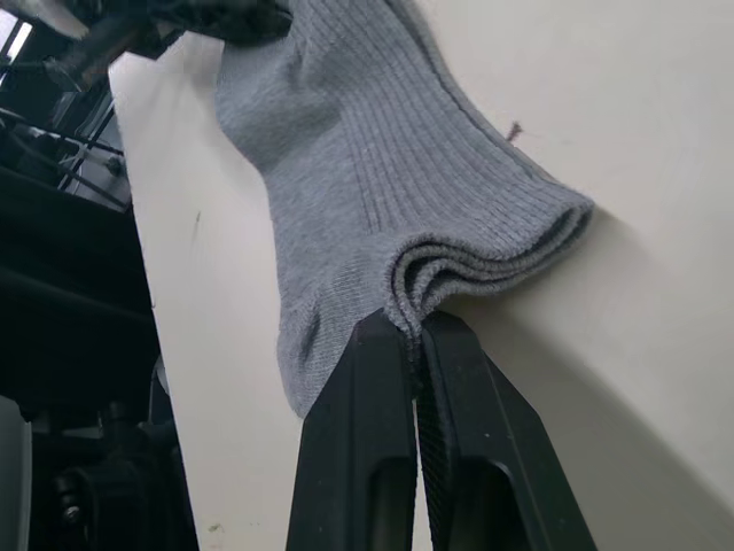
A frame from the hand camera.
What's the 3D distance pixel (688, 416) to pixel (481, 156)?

7.2 centimetres

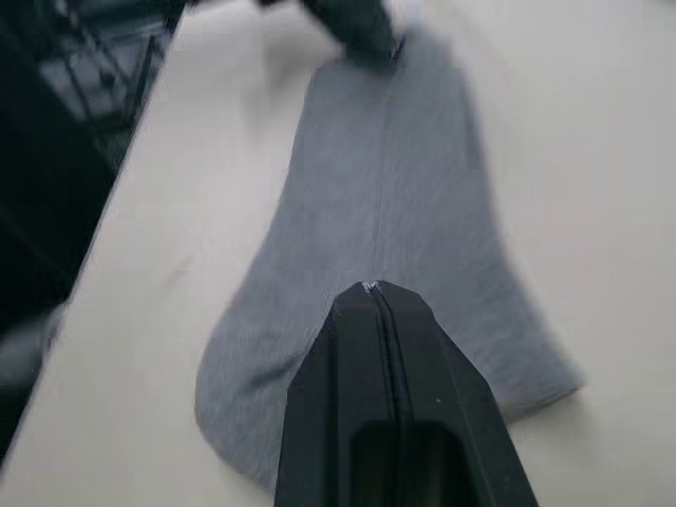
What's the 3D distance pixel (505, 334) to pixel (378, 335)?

5.1 centimetres

